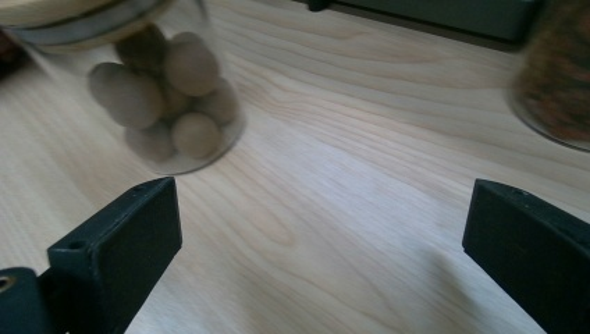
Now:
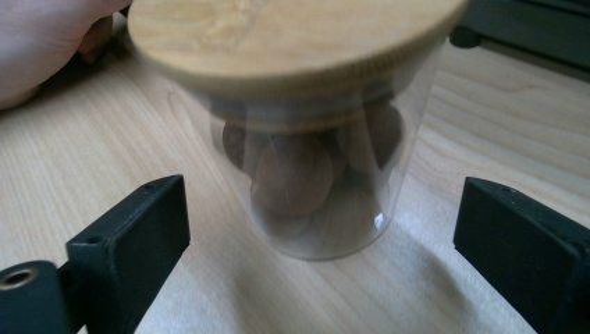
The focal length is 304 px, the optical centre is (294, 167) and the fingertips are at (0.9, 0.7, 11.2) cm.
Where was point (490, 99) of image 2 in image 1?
[327, 46]
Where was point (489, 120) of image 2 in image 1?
[322, 61]
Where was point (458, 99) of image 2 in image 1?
[303, 49]
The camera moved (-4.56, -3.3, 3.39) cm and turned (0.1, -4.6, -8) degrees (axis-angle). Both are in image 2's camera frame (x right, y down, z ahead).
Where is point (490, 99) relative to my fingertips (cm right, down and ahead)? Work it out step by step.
Match in image 1: (327, 46)
Lens distortion: small
With the camera's turn undone = (327, 46) rotated by (-0.1, 4.6, 8) degrees = (369, 52)
Parallax in x = 369 − 490 = -121 px
Pixels from centre = 369 − 294 = 75 px
Depth = (focal length × move right − pixels from centre × move ahead) / parallax = (304 × (-4.56) − 75 × 3.39) / (-121) = (-1386.24 − 254.25) / (-121) = -1640.49 / (-121) = 13.6 cm
Right of the camera = (x − centre x) × depth / focal length = (490 − 294) × 13.6 / 304 = 8.8 cm
Down from the camera = (y − centre y) × depth / focal length = (99 − 167) × 13.6 / 304 = -3.0 cm
From the fingertips = (right, down, depth) − fingertips = (8.8, -3.0, 13.6) − (0.9, 0.7, 11.2) = (7.9, -3.7, 2.4) cm
Between the fingers? no
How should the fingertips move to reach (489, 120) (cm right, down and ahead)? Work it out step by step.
Match in image 1: (322, 61)
Lens distortion: small
With the camera's turn undone = (322, 61) rotated by (-0.1, 4.6, 8) degrees = (361, 67)
Parallax in x = 361 − 489 = -128 px
Pixels from centre = 361 − 294 = 67 px
Depth = (focal length × move right − pixels from centre × move ahead) / parallax = (304 × (-4.56) − 67 × 3.39) / (-128) = (-1386.24 − 227.13) / (-128) = -1613.37 / (-128) = 12.6 cm
Right of the camera = (x − centre x) × depth / focal length = (489 − 294) × 12.6 / 304 = 8.1 cm
Down from the camera = (y − centre y) × depth / focal length = (120 − 167) × 12.6 / 304 = -1.9 cm
From the fingertips = (right, down, depth) − fingertips = (8.1, -1.9, 12.6) − (0.9, 0.7, 11.2) = (7.2, -2.6, 1.4) cm
Between the fingers? no
